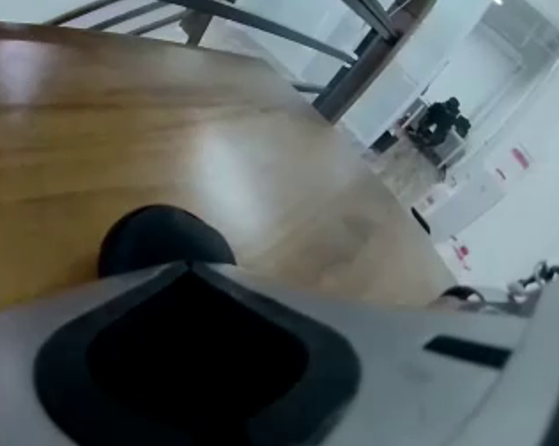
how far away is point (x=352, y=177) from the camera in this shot about 16.3 in
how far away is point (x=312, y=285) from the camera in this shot about 9.3 in
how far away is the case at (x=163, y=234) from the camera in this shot about 5.0 in
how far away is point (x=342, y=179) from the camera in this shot about 15.2 in
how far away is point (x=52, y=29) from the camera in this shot about 6.4 in
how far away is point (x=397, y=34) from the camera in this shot about 45.0 in
